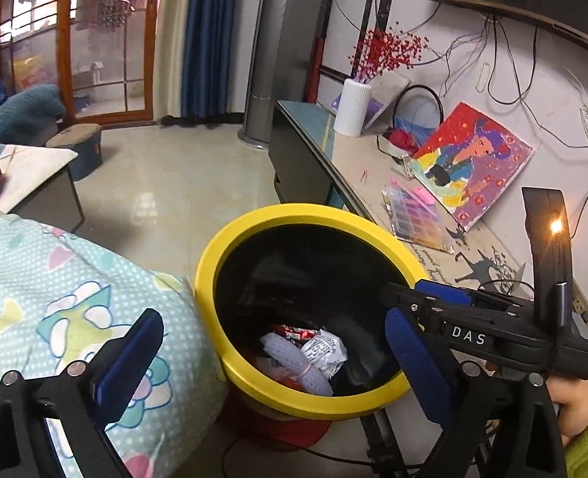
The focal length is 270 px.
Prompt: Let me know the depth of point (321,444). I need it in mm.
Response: ~501 millimeters.

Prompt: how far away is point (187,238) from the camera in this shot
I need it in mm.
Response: ~1001 millimeters.

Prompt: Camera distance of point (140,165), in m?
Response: ~1.32 meters.

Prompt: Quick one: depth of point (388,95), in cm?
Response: ~90 centimeters.

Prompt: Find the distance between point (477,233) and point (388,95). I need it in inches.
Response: ~25 inches.

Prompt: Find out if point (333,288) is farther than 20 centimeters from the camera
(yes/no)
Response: Yes.

